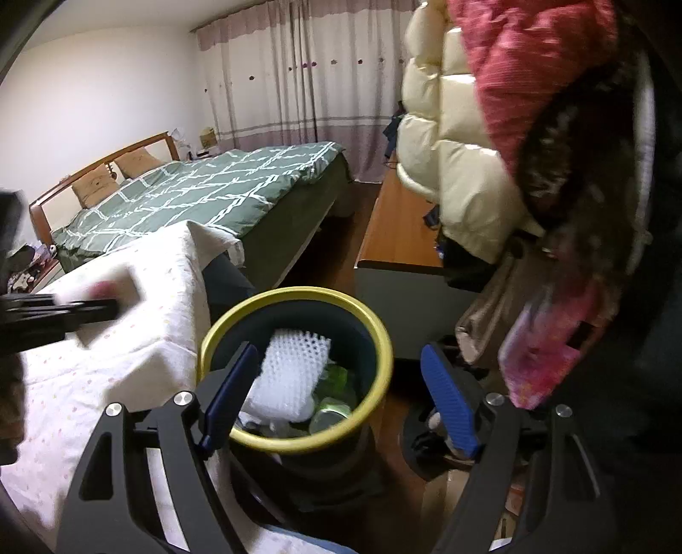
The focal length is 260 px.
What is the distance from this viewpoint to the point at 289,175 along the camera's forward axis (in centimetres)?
125.1

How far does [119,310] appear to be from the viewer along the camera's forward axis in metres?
0.29

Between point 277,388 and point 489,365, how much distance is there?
280 mm

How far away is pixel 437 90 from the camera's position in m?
0.25

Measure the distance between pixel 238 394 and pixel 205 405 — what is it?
0.02m

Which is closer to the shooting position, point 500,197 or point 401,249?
point 500,197

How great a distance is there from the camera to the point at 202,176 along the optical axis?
1673mm

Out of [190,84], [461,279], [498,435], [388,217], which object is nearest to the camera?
[498,435]

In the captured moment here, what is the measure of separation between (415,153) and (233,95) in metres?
3.39

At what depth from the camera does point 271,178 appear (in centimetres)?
120.0

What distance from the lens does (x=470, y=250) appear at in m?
0.28

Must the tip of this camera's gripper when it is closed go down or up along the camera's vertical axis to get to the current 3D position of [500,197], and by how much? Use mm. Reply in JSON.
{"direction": "up", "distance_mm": 117}

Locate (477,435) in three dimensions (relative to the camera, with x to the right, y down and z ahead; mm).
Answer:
(42, 47, 60)

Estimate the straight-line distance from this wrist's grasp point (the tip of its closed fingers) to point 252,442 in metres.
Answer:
0.16

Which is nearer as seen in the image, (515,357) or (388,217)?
(515,357)

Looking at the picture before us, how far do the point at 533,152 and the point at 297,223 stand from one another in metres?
1.26

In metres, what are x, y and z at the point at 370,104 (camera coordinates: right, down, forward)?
(0.344, -1.885, 2.363)

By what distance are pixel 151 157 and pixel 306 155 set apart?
1885mm

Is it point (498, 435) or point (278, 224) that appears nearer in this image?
point (498, 435)

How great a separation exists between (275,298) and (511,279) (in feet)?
1.04

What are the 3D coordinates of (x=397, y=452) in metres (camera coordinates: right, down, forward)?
(0.199, 0.588, 0.731)

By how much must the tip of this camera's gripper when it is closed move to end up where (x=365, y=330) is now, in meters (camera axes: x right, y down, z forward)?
(0.033, 0.031, 0.205)

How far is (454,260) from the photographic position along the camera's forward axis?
42.0 cm

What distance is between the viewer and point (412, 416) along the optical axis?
28.83 inches

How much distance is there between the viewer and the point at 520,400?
0.20 m

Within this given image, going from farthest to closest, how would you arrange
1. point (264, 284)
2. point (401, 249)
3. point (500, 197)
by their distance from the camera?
point (264, 284)
point (401, 249)
point (500, 197)

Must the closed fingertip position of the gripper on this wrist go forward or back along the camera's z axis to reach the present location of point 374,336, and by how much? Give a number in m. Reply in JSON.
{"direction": "forward", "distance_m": 0.181}
